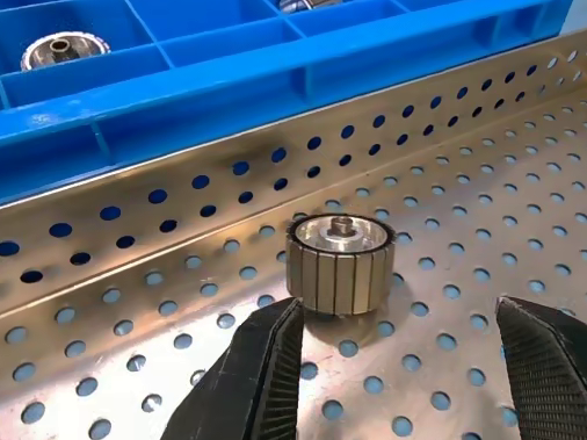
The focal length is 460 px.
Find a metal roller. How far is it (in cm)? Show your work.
Location: (338, 253)
Endpoints: (287, 264), (392, 264)
Size in pixels = 392 - 287 = 105 px
Physical size ≈ 3.3 cm
Distance from the camera = focal length * physical size / size in pixels = 460 * 3.3 / 105 = 14.5 cm
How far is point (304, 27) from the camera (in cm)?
20.9
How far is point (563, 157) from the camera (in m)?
0.220
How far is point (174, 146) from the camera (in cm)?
14.5
